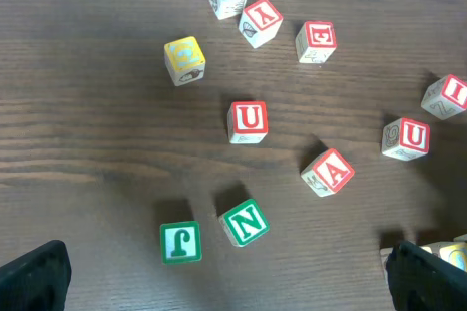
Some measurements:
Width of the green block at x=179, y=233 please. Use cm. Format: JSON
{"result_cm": 3.0}
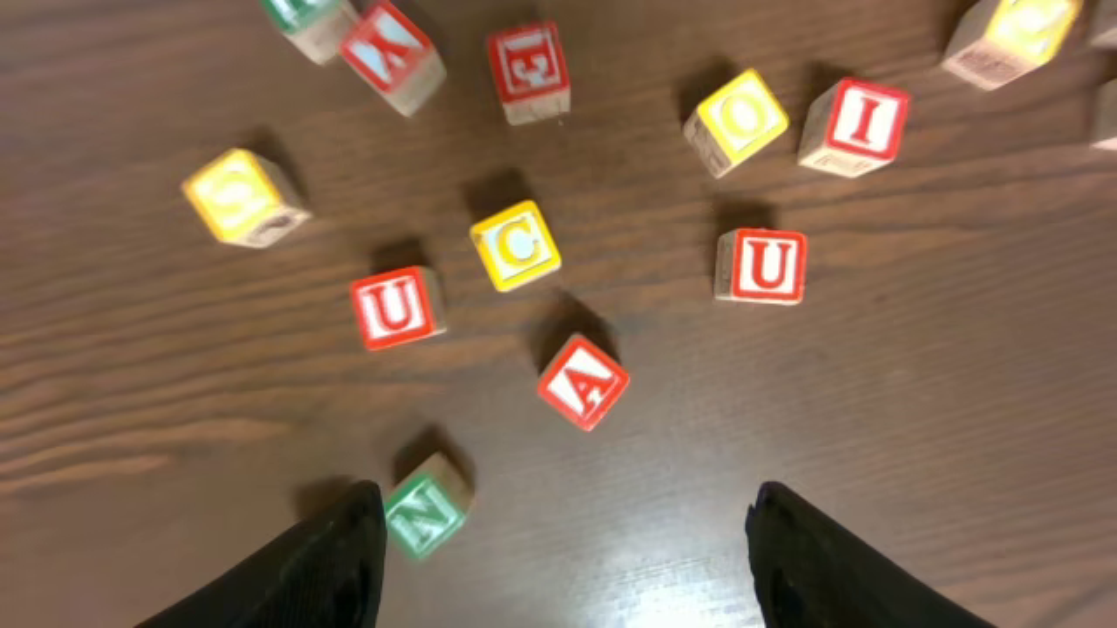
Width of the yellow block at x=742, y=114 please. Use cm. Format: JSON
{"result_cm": 3.0}
